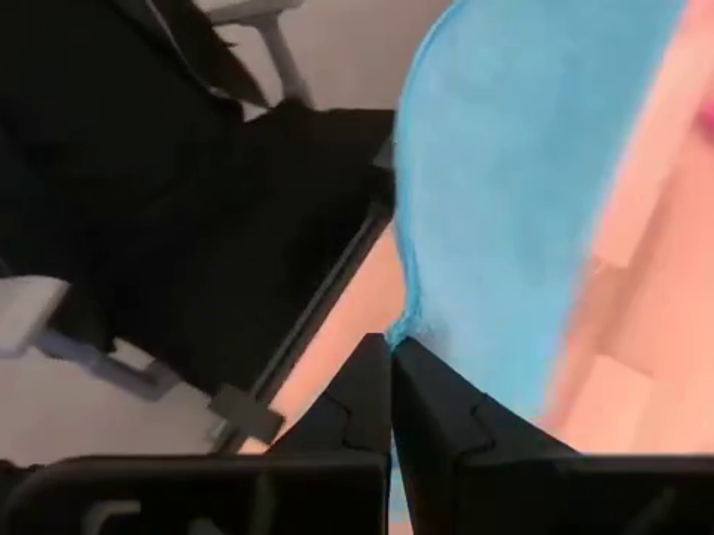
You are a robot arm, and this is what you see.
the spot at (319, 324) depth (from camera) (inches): 16.2
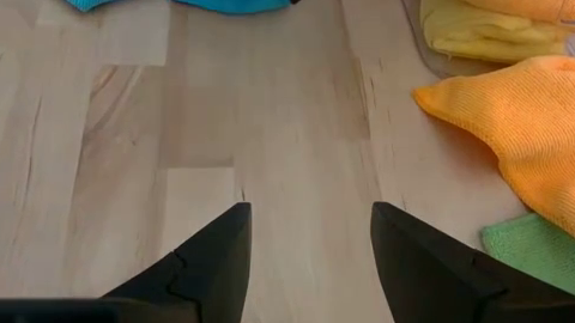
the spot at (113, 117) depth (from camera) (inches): 9.7
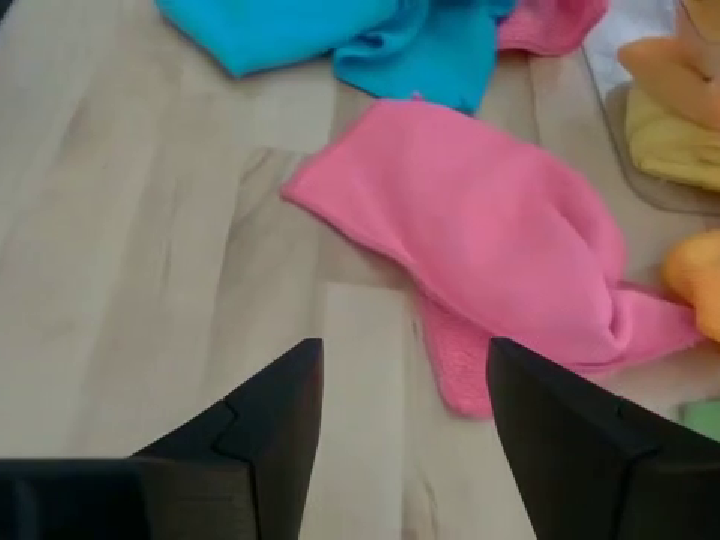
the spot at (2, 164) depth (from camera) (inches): 9.4
